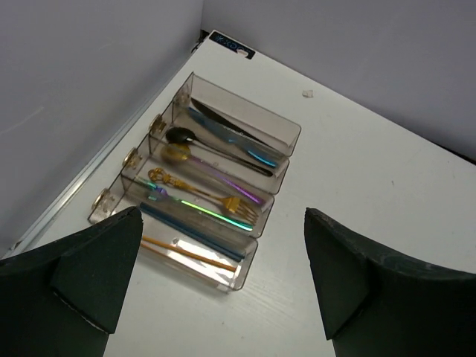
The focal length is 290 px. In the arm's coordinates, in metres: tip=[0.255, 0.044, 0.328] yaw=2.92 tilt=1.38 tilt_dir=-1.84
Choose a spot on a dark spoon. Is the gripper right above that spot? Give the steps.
Dark spoon: pixel (182, 137)
Where the gripper would land: (176, 292)
Gap right in the image ≈ -0.015 m, ignoring height (the point only appears right of the landing spot because of the viewpoint)
Gap up in the image ≈ 0.266 m
Image right, in the arm's axes = (cos(yaw), sin(yaw)) = (cos(2.92), sin(2.92)) = (-0.976, 0.220)
Image up, in the arm's axes = (-sin(yaw), cos(yaw)) = (-0.220, -0.976)
Move = gap right × image right + gap up × image up = -0.015 × (-0.976, 0.220) + 0.266 × (-0.220, -0.976) = (-0.044, -0.263) m
New position = tip + move = (0.255, 0.044) + (-0.044, -0.263) = (0.211, -0.219) m
Length of the move = √((-0.044)² + (-0.263)²) = 0.267 m
Lined up (within 0.02 m)? 0.267 ≥ 0.02, so no
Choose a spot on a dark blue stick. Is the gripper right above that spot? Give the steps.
Dark blue stick: pixel (190, 232)
Where the gripper would land: (176, 292)
Gap right in the image ≈ 0.013 m
Gap up in the image ≈ 0.090 m
Image right, in the arm's axes = (cos(yaw), sin(yaw)) = (cos(2.92), sin(2.92)) = (-0.976, 0.220)
Image up, in the arm's axes = (-sin(yaw), cos(yaw)) = (-0.220, -0.976)
Move = gap right × image right + gap up × image up = 0.013 × (-0.976, 0.220) + 0.090 × (-0.220, -0.976) = (-0.032, -0.085) m
New position = tip + move = (0.255, 0.044) + (-0.032, -0.085) = (0.223, -0.041) m
Length of the move = √((-0.032)² + (-0.085)²) = 0.091 m
Lined up (within 0.02 m)? 0.091 ≥ 0.02, so no
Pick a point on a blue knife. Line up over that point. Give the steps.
Blue knife: pixel (227, 136)
Where the gripper would land: (176, 292)
Gap right in the image ≈ 0.069 m
Gap up in the image ≈ 0.283 m
Image right, in the arm's axes = (cos(yaw), sin(yaw)) = (cos(2.92), sin(2.92)) = (-0.976, 0.220)
Image up, in the arm's axes = (-sin(yaw), cos(yaw)) = (-0.220, -0.976)
Move = gap right × image right + gap up × image up = 0.069 × (-0.976, 0.220) + 0.283 × (-0.220, -0.976) = (-0.130, -0.261) m
New position = tip + move = (0.255, 0.044) + (-0.130, -0.261) = (0.125, -0.217) m
Length of the move = √((-0.130)² + (-0.261)²) = 0.292 m
Lined up already (within 0.02 m)? 0.292 ≥ 0.02, so no
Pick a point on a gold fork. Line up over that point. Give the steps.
Gold fork: pixel (238, 204)
Where the gripper would land: (176, 292)
Gap right in the image ≈ 0.091 m
Gap up in the image ≈ 0.146 m
Image right, in the arm's axes = (cos(yaw), sin(yaw)) = (cos(2.92), sin(2.92)) = (-0.976, 0.220)
Image up, in the arm's axes = (-sin(yaw), cos(yaw)) = (-0.220, -0.976)
Move = gap right × image right + gap up × image up = 0.091 × (-0.976, 0.220) + 0.146 × (-0.220, -0.976) = (-0.121, -0.122) m
New position = tip + move = (0.255, 0.044) + (-0.121, -0.122) = (0.134, -0.078) m
Length of the move = √((-0.121)² + (-0.122)²) = 0.172 m
Lined up already (within 0.02 m)? 0.172 ≥ 0.02, so no
